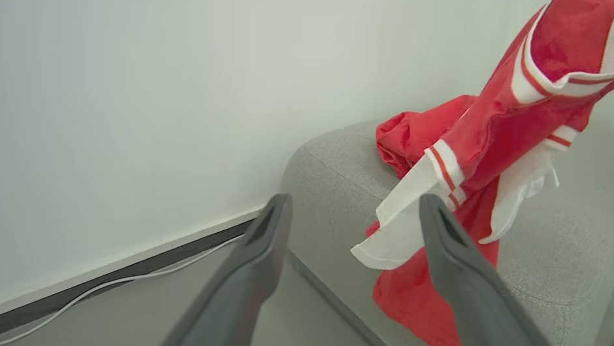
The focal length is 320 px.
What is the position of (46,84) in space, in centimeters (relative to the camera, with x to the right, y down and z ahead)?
(-33.4, -11.3, 44.1)

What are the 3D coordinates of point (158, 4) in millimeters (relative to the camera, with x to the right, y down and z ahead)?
(-208, -237, 477)

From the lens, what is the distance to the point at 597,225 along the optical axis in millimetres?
395

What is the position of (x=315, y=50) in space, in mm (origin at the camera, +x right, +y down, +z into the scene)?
(20, -253, 677)

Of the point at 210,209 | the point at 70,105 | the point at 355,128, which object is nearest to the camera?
the point at 70,105

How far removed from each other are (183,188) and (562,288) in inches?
24.25

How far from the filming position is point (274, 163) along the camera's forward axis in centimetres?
75.1

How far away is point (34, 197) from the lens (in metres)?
0.487

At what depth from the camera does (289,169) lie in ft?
1.935

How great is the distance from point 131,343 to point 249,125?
0.431 meters

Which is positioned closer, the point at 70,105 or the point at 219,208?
the point at 70,105

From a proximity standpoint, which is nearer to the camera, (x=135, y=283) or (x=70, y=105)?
(x=70, y=105)

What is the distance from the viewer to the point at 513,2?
1.080 m

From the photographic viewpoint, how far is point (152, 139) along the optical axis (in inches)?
22.02

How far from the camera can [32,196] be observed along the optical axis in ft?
1.594

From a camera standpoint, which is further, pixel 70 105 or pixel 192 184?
pixel 192 184

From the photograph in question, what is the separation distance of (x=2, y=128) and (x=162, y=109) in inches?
7.75

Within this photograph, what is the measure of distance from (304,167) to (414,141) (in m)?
0.199

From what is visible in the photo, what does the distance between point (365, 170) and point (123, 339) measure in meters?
0.478

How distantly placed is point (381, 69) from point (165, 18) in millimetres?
520

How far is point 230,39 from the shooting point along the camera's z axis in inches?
22.19

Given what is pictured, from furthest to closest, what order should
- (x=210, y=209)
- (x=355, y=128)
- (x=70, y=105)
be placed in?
(x=210, y=209), (x=355, y=128), (x=70, y=105)

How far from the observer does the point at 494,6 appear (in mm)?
1015
